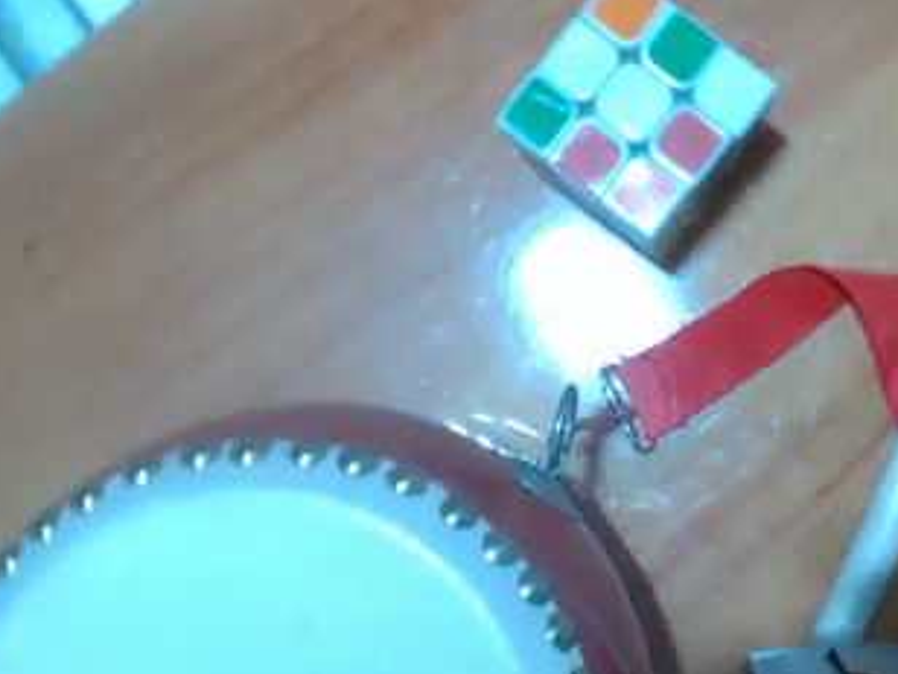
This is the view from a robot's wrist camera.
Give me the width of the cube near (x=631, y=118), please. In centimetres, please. roughly 5.8 cm
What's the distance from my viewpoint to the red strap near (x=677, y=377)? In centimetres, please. 40.6 cm.
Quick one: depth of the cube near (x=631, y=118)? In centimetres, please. The depth is 35.5 cm.
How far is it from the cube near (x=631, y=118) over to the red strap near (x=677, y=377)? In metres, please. Roughly 0.087 m in a straight line.
